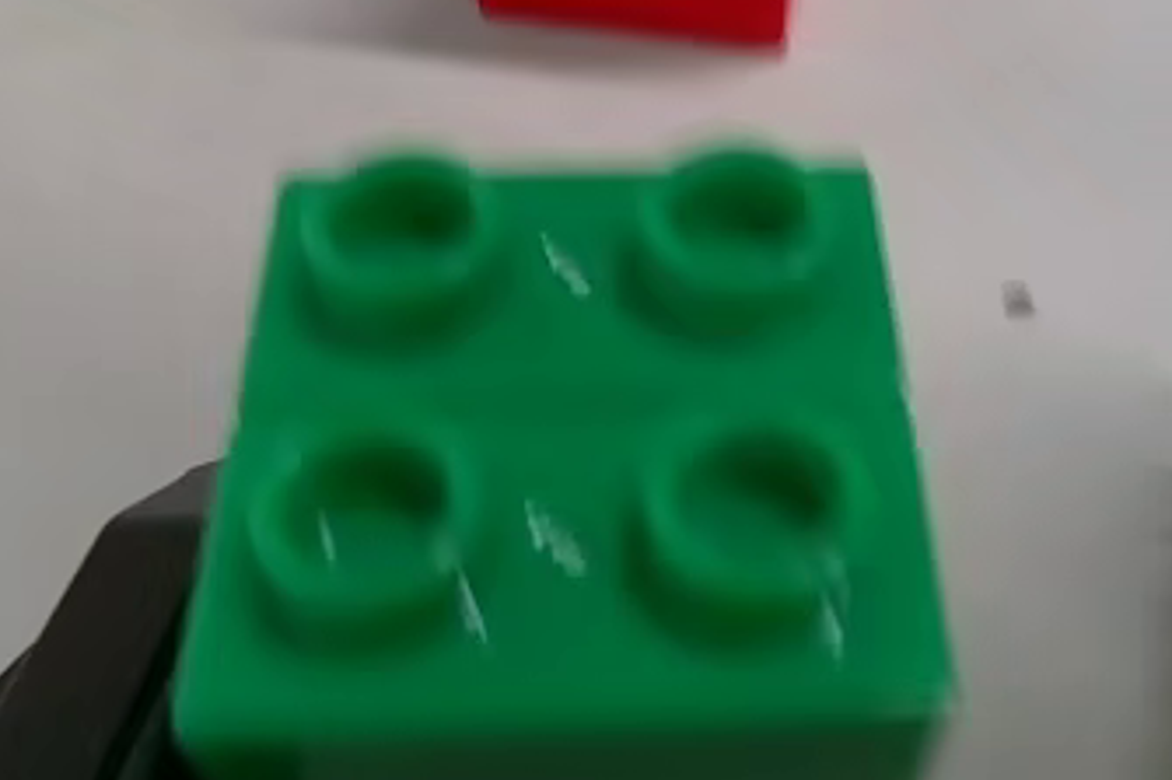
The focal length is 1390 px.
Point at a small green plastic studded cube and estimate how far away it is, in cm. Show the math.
Position in the image: (565, 687)
Edge pixels: (201, 574), (932, 558)
Apparent span = √((932 − 201)² + (574 − 558)²) = 731 px
Real span ≈ 3.3 cm
Depth = focal length × real span ÷ apparent span = 1390 × 3.3 ÷ 731 = 6.3 cm
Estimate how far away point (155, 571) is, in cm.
7.6
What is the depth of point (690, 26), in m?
0.131
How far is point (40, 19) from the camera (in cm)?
13.6
